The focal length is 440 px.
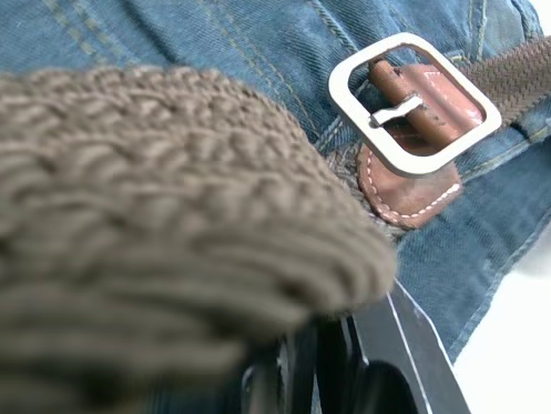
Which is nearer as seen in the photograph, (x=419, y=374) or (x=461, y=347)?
(x=419, y=374)

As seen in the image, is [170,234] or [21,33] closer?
[170,234]

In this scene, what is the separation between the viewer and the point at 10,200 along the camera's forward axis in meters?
0.066

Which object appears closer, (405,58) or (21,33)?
(21,33)

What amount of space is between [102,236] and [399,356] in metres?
0.046

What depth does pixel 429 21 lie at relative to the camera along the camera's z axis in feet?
0.533

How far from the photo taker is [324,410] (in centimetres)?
7.3

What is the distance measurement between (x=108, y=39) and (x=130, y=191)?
0.047 metres

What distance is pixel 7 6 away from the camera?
9.0 centimetres

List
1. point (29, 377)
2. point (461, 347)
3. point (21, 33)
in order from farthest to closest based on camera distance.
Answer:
1. point (461, 347)
2. point (21, 33)
3. point (29, 377)

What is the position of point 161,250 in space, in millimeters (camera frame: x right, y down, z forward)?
(-17, 6, 64)

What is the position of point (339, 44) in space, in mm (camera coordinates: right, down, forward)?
(18, -47, 128)

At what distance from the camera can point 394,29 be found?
14.2 cm

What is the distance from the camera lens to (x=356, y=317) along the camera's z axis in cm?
6.7

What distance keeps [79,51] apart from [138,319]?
6.7 centimetres

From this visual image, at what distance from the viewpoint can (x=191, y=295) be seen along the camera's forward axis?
0.062 m

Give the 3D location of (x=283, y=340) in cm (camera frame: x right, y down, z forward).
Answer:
(0.1, 2.0, 6.7)

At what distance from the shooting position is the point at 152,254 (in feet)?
0.209

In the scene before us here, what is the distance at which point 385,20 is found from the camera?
0.139 meters

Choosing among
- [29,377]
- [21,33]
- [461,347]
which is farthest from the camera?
[461,347]

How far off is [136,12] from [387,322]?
0.293ft
